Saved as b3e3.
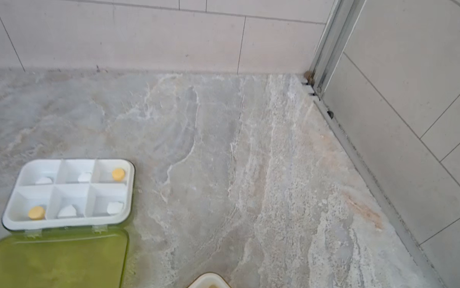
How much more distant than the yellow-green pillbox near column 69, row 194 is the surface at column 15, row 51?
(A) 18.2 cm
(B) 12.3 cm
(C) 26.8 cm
(B) 12.3 cm
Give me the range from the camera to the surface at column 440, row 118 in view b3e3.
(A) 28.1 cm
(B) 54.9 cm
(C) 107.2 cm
(A) 28.1 cm
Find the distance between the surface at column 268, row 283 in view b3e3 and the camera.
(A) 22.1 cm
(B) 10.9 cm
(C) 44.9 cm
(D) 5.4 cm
(A) 22.1 cm
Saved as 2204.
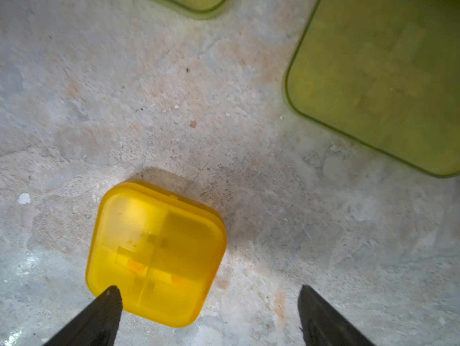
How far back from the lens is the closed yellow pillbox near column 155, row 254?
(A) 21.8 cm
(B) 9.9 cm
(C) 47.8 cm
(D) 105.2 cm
(B) 9.9 cm
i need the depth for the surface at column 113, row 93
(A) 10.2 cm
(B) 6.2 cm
(A) 10.2 cm
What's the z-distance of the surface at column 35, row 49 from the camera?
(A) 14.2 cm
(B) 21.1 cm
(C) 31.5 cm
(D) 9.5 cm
(D) 9.5 cm
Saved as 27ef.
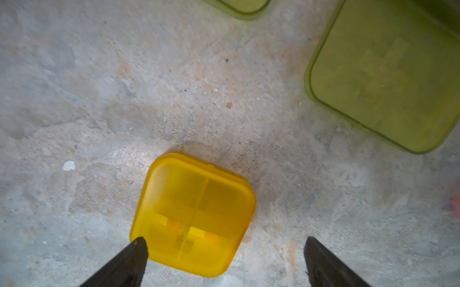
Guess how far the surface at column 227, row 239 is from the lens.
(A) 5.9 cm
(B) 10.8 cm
(B) 10.8 cm
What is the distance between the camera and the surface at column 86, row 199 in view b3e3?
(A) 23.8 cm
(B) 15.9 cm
(A) 23.8 cm
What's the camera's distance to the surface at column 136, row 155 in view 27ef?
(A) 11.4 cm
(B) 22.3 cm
(A) 11.4 cm
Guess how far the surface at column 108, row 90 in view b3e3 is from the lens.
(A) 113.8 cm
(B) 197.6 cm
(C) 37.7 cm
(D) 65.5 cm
(C) 37.7 cm
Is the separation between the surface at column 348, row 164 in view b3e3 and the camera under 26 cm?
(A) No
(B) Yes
(A) No
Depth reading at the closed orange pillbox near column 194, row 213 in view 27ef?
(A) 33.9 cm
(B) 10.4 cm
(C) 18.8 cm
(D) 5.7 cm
(B) 10.4 cm
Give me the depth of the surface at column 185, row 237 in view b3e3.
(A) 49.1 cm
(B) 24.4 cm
(B) 24.4 cm
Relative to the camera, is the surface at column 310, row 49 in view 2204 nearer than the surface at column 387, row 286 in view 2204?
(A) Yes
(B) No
(A) Yes
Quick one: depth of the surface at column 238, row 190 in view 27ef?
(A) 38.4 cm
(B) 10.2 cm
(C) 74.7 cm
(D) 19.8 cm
(B) 10.2 cm
